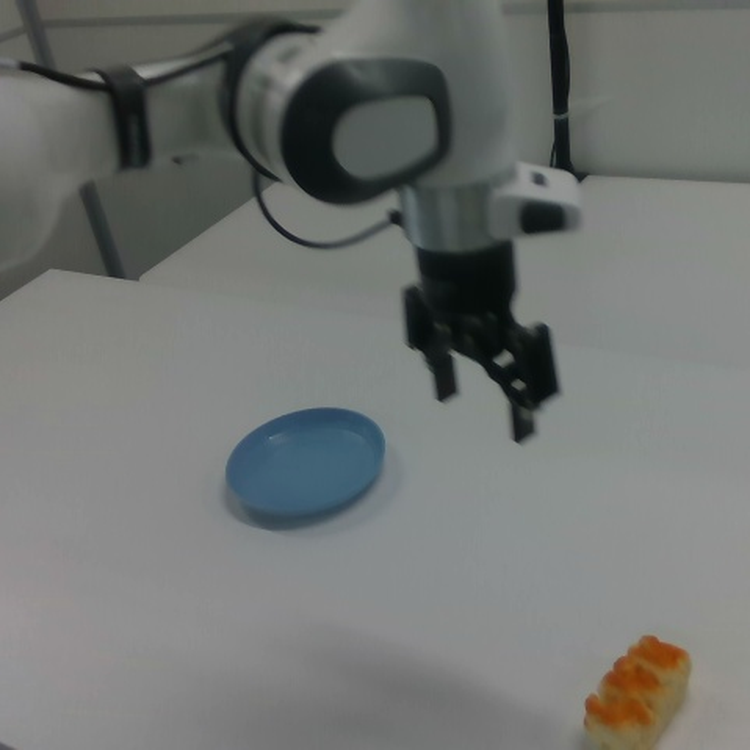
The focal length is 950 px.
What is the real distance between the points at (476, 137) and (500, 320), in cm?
14.2
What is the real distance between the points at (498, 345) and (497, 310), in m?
0.028
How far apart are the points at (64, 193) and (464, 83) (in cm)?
25.2
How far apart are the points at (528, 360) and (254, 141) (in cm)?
24.5
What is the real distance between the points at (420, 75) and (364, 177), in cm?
7.1
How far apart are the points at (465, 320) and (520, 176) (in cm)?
12.1
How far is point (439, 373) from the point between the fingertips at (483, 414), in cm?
5.1
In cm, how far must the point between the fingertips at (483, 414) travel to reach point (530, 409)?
6.1
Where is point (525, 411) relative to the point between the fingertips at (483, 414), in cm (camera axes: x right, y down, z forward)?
2.9, -0.5, -5.8
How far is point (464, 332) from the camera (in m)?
0.723
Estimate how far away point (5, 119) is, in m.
0.490
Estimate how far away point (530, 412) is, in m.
0.737
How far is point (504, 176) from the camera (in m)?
0.650
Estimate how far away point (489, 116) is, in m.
0.623
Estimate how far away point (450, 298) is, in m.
0.693
